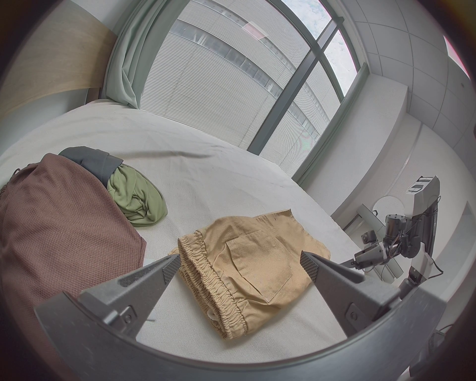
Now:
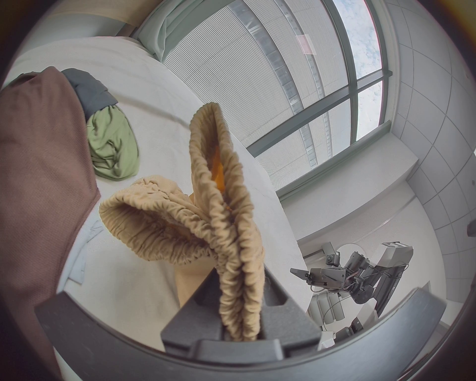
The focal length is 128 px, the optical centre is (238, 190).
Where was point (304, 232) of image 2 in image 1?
[335, 205]
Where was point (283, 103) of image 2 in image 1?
[262, 92]
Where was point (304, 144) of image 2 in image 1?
[298, 122]
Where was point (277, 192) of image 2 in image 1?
[293, 178]
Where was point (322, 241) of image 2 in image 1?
[355, 206]
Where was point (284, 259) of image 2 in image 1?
[324, 237]
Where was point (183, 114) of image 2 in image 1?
[180, 146]
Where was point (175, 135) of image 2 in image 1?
[182, 167]
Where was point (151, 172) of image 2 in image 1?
[178, 206]
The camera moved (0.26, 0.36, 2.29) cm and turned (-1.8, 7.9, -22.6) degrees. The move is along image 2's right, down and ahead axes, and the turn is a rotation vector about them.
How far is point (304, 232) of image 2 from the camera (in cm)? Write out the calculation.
Same point in image 1: (335, 205)
Lens distortion: too large to triangulate
Depth by eye ≈ 184.8 cm
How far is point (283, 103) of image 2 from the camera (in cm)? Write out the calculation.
Same point in image 1: (262, 92)
Lens distortion: too large to triangulate
Depth by eye ≈ 114.1 cm
